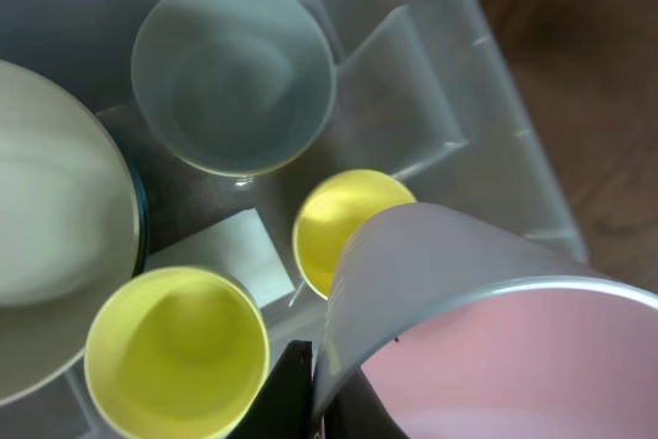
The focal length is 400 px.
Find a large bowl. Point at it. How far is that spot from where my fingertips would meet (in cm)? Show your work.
Where the fingertips would meet: pixel (305, 360), depth ≈ 9.5 cm
Large bowl: pixel (28, 224), depth ≈ 24.5 cm
Forward = object depth - fingertip depth = 24.5 - 9.5 = 15.0 cm
Right of the fingertips ≈ -17.4 cm
Down from the fingertips ≈ -3.1 cm
Straight-line distance = √(forward² + right² + down²) = √(15.0² + (-17.4)² + (-3.1)²) = 23.2 cm
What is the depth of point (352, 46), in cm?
32.5
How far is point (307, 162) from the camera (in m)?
0.309
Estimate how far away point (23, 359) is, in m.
0.204
